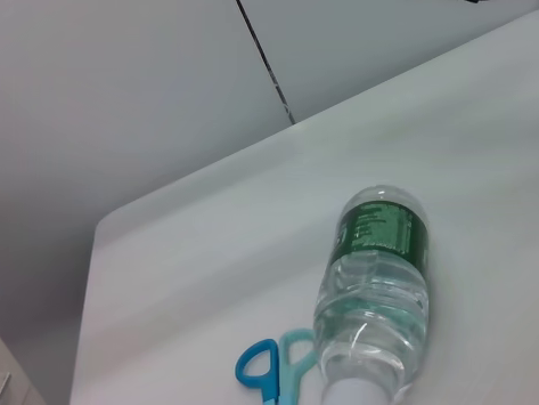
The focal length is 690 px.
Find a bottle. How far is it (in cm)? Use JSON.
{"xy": [373, 307], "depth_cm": 34.2}
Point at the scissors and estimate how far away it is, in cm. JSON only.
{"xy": [279, 385], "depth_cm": 38.9}
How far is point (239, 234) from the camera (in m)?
0.60
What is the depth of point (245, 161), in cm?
76.3
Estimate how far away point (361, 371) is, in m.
0.32
